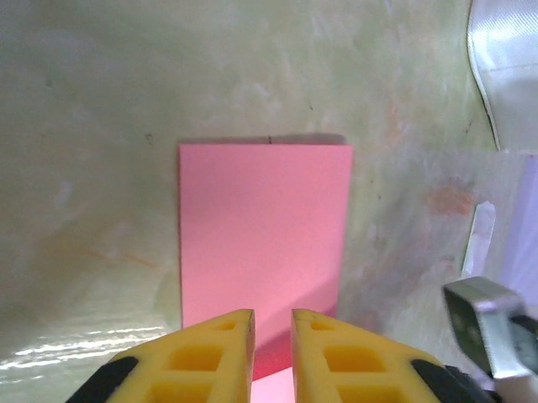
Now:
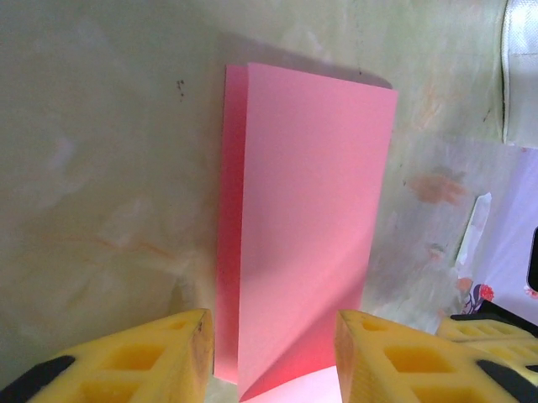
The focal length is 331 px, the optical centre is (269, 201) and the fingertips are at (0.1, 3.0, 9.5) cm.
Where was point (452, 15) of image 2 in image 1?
[403, 47]
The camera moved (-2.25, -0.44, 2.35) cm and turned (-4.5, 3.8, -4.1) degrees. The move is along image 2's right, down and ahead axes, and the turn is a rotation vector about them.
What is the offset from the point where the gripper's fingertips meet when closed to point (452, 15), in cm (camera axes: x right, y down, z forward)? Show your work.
Same point in image 1: (403, 47)
Lens distortion: small
Without the rotation = (403, 47) rotated by (4.5, -3.8, 4.1) degrees = (394, 28)
Disparity in x = 394 − 452 = -58 px
Pixels from centre = 394 − 269 = 125 px
Depth = (focal length × move right − pixels from centre × move ahead) ÷ disparity = (331 × (-2.25) − 125 × 2.35) ÷ (-58) = (-744.75 − 293.75) ÷ (-58) = -1038.5 ÷ (-58) = 17.9 cm
Right of the camera ≈ 10.1 cm
Down from the camera ≈ -10.2 cm
From the fingertips = (right, down, depth) − fingertips = (10.1, -10.2, 17.9) − (0.1, 3.0, 9.5) = (10.0, -13.2, 8.4) cm
Between the fingers? no
